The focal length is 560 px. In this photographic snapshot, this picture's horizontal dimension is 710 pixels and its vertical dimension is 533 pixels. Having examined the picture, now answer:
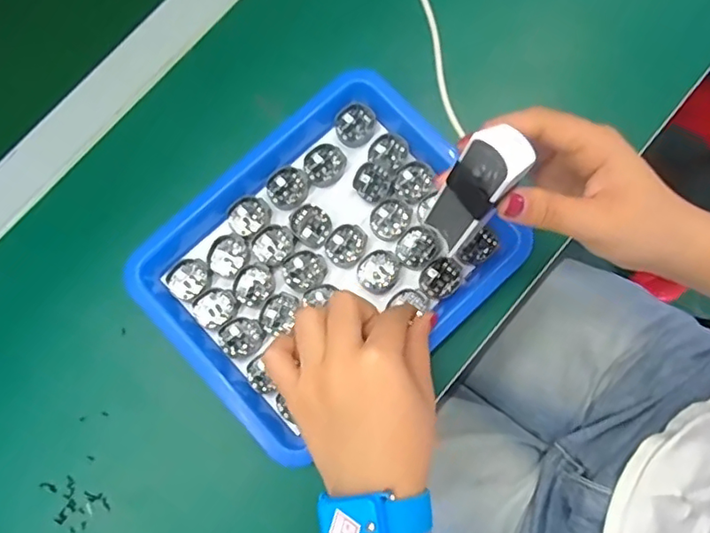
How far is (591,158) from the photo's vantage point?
0.904 feet

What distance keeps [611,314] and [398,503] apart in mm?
299

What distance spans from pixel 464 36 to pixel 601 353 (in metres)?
0.338

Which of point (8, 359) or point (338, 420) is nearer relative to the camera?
point (338, 420)

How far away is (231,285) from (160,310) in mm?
47

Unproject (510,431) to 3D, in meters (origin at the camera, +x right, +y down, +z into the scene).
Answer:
(0.143, 0.152, 0.514)

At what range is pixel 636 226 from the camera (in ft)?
0.928

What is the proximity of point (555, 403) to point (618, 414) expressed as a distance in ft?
0.187

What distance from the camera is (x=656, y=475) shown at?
376 millimetres

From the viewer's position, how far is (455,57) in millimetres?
584

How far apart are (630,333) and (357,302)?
27.3 cm

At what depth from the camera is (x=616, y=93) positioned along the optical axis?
1.760 feet

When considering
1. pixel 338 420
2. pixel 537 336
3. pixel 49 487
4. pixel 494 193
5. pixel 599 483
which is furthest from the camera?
pixel 537 336

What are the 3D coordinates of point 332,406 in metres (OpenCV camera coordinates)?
(-0.012, 0.073, 0.290)

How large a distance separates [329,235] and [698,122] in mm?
579

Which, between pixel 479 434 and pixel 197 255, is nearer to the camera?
pixel 197 255

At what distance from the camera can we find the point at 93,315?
38.8cm

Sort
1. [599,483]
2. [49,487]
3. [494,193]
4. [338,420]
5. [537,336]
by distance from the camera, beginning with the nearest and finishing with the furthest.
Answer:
[494,193] < [338,420] < [49,487] < [599,483] < [537,336]

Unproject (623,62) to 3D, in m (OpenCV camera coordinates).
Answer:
(0.248, -0.188, 0.515)

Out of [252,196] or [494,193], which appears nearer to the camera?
[494,193]

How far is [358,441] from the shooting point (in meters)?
0.281

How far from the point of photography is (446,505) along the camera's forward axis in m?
0.466

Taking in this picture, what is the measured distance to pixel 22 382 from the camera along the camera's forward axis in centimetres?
37.4
